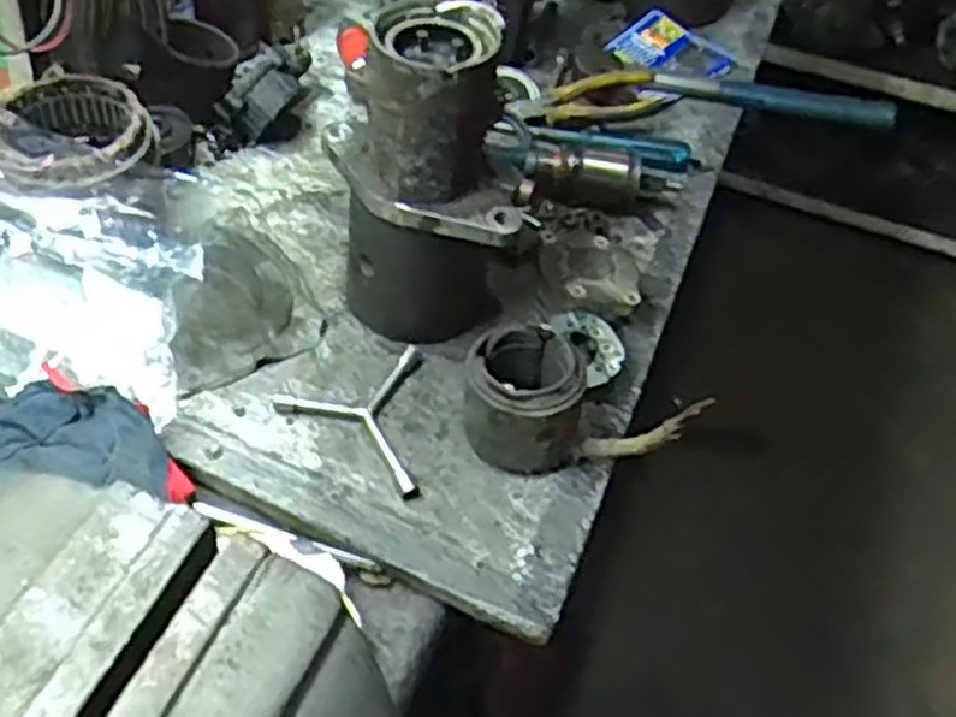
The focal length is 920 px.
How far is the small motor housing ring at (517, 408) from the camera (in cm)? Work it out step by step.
Edge pixels: (526, 324), (527, 475)
Real size ≈ 10.6 cm
Size in the image = √((527 - 526)² + (475 - 324)²) = 151 px
Distance from the camera = focal length × real size / size in the image = 920 × 10.6 / 151 = 64.6 cm
